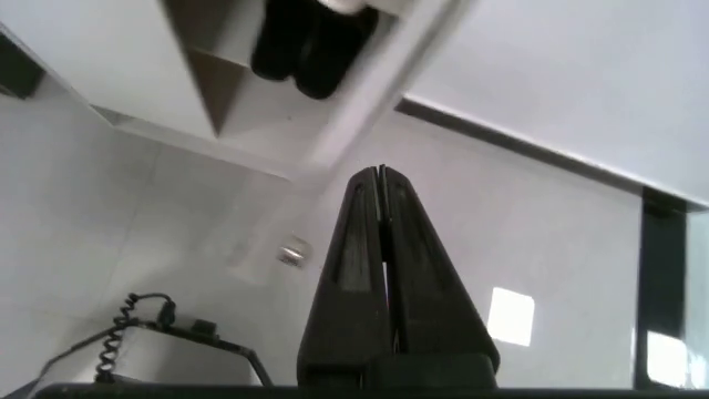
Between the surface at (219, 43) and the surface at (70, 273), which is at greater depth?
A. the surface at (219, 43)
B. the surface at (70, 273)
B.

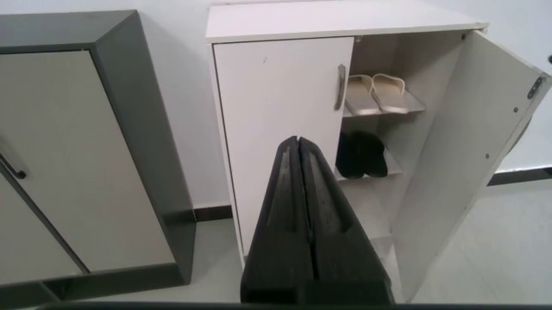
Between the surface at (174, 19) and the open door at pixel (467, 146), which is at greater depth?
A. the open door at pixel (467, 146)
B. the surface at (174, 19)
B.

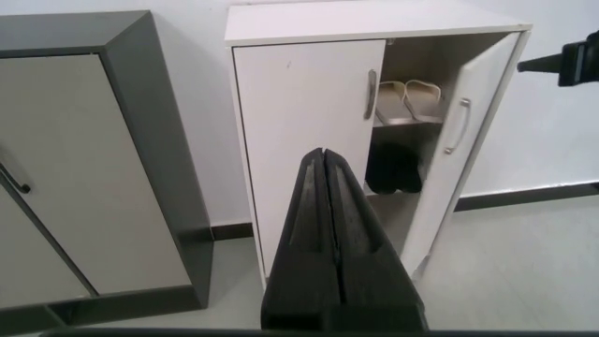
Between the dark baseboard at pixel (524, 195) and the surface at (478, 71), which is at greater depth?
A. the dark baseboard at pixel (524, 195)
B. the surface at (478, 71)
A.

